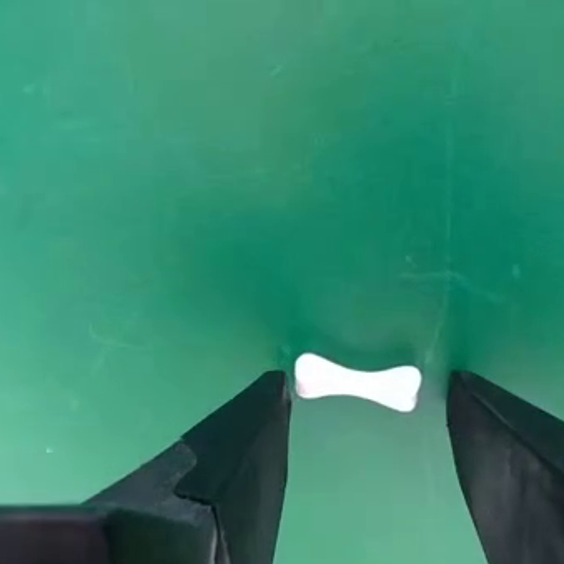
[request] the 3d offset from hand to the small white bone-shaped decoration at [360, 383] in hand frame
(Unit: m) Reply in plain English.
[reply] It's 0.002 m to the left, 0.004 m up and 0.001 m back.
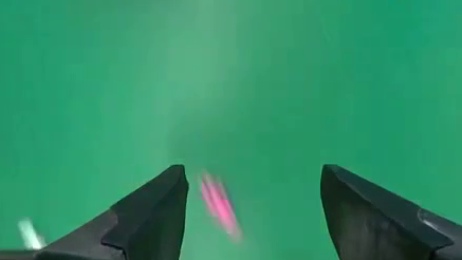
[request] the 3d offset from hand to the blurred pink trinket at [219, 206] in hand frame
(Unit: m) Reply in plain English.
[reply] It's 0.013 m to the left, 0.092 m down and 0.124 m forward.
